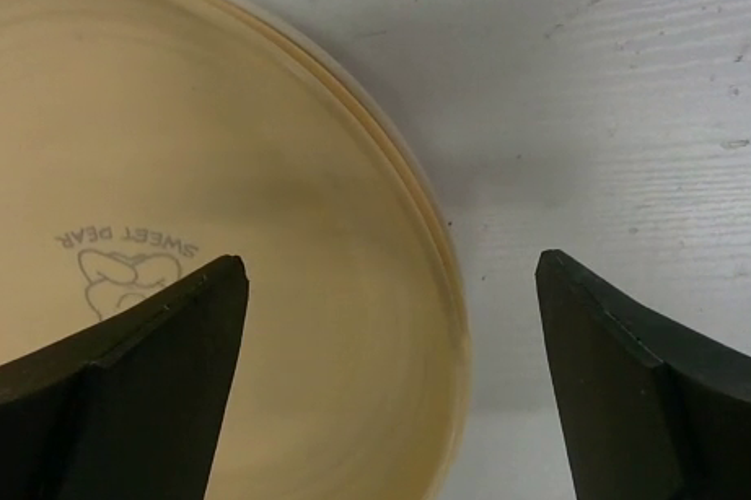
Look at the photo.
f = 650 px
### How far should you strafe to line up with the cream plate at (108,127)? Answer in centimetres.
It's 8.0 centimetres to the left.

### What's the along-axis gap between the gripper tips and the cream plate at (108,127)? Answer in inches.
1.8 inches.

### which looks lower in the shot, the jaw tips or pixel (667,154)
The jaw tips are lower in the shot.

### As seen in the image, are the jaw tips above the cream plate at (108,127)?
No.

